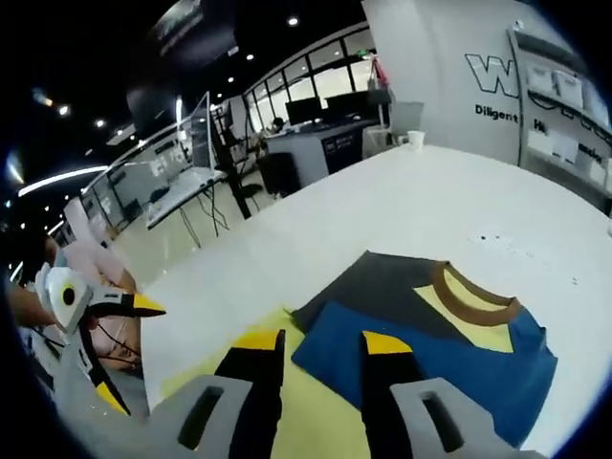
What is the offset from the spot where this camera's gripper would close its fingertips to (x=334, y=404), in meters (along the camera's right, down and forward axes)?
(0.005, 0.104, 0.019)

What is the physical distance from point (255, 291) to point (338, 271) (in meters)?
0.132

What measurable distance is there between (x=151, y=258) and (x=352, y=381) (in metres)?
3.076

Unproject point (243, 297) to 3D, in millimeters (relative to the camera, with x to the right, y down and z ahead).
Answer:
(-115, 91, 291)

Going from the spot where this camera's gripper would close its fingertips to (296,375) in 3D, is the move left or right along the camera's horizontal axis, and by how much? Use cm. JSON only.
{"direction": "left", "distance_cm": 3.3}

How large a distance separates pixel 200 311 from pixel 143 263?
9.550ft

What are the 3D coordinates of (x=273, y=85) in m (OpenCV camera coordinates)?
(-1.136, -3.999, 4.069)

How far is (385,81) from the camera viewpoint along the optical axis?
171.2 cm

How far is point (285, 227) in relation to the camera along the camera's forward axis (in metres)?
0.433

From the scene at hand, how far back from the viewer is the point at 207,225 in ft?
7.929

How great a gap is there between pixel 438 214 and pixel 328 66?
405.1cm

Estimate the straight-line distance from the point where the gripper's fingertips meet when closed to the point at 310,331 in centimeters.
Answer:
10.2

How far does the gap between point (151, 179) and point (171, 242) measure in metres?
3.371

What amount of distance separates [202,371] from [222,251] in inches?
10.83

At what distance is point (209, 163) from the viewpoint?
47.5 cm

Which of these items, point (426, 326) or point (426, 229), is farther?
point (426, 229)

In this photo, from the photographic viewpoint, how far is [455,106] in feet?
4.859

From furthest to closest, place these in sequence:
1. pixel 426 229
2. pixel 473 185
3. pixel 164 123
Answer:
pixel 164 123 > pixel 473 185 > pixel 426 229

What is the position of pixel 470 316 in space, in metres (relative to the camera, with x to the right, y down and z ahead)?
(0.178, 0.090, 0.172)

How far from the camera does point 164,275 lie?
39.0 centimetres

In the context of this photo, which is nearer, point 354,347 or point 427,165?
point 354,347

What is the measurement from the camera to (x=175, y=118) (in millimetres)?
3707

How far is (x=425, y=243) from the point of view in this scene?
0.296 m

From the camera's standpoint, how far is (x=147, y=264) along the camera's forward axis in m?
2.035

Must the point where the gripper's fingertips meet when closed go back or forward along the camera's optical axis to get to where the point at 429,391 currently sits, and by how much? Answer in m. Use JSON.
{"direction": "back", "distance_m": 0.078}

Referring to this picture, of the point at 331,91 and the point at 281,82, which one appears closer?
the point at 331,91

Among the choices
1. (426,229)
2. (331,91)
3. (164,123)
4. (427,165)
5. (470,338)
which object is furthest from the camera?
(164,123)
